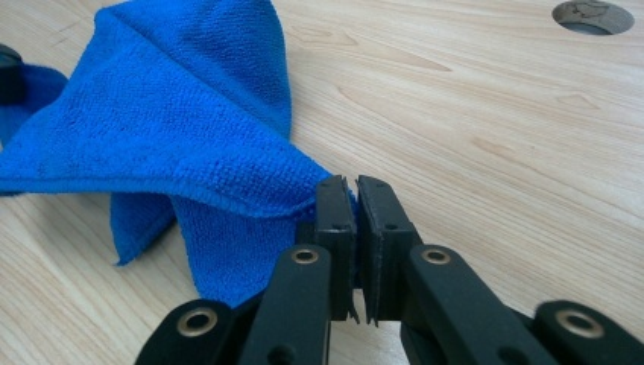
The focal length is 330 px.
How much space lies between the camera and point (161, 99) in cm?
12.5

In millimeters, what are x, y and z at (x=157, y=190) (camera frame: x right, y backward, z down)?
(-47, -95, 3)

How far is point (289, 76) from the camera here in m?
0.233

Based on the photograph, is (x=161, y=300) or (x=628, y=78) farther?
(x=628, y=78)

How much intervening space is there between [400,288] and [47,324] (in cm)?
15.9

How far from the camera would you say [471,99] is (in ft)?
0.656

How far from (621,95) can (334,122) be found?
6.54 inches

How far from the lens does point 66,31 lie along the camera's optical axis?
31.2 centimetres

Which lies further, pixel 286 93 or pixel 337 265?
pixel 286 93

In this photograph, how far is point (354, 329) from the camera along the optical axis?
0.131 m

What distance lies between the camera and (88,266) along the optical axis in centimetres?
16.0

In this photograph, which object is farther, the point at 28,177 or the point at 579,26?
the point at 579,26

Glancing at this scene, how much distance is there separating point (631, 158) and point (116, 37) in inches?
10.35

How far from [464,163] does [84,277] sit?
197 millimetres

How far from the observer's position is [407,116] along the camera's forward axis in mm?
197

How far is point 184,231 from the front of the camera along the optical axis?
0.127m

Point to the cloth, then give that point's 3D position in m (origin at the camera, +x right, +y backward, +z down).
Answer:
(175, 130), at (-0.051, -0.115, -0.018)

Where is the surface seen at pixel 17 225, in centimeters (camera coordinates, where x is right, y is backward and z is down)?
(-16.6, -17.9, 2.4)
